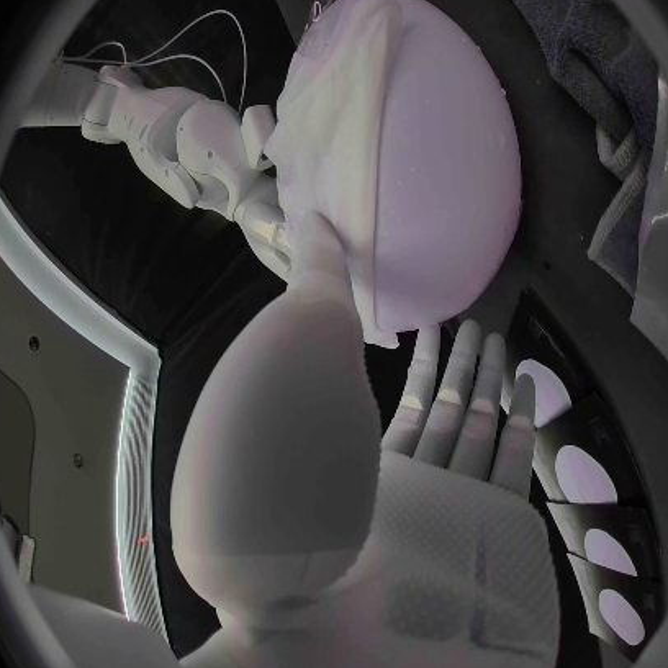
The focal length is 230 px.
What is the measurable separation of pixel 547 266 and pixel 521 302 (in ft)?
0.13

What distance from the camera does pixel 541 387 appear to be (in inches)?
5.72

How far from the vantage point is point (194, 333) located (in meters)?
1.27

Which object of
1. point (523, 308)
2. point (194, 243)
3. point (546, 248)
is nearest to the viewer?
point (546, 248)

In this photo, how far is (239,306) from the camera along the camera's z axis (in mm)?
1105

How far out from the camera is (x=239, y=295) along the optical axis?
3.747 feet

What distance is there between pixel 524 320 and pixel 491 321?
0.06 metres

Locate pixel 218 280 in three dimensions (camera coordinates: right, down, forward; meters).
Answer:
(-0.719, -0.268, 1.278)

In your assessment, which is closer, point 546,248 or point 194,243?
point 546,248

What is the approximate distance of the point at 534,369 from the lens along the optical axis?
5.87 inches

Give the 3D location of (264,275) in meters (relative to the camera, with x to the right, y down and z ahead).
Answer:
(-0.357, -0.238, 1.101)

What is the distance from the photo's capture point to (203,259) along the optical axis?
3.840 ft

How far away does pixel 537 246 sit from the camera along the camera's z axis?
0.11 metres

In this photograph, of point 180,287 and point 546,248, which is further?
point 180,287

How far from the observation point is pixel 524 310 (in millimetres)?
141

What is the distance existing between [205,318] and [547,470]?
1.51m

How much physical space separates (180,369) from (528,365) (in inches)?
61.69

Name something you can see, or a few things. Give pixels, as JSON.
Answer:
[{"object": "balloon", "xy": [429, 171]}]
